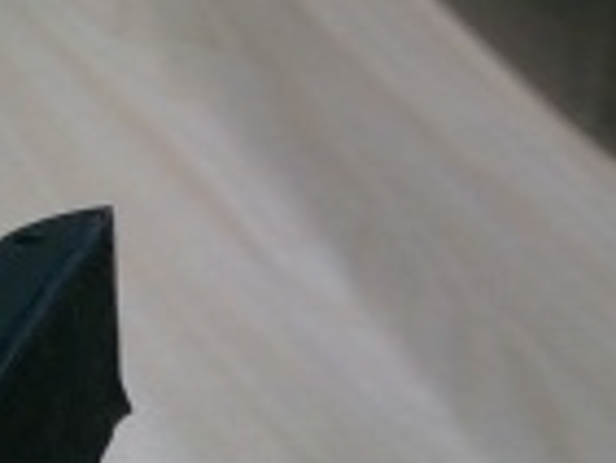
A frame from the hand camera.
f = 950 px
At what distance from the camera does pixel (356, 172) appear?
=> 28.1 centimeters
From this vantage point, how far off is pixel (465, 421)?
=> 23.2 centimeters
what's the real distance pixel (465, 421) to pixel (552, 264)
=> 5.1 centimeters
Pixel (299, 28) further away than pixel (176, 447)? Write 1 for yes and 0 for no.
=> 1
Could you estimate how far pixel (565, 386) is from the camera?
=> 23.3 centimeters
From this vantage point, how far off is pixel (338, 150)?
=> 28.7 centimeters
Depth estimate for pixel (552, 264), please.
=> 25.4 centimeters
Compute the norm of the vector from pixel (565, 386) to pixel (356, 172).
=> 8.8 centimeters
